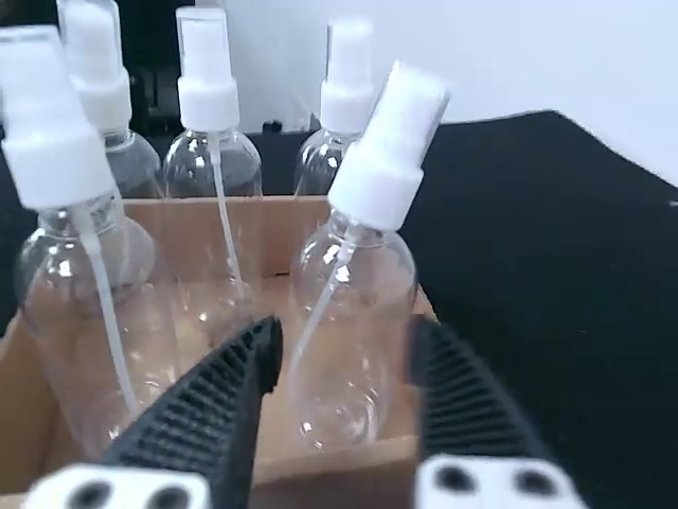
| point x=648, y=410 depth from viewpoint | 0.263m |
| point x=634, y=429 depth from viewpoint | 0.254m |
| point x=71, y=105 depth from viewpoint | 0.116m |
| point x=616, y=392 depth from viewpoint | 0.272m |
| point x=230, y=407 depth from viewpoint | 0.095m |
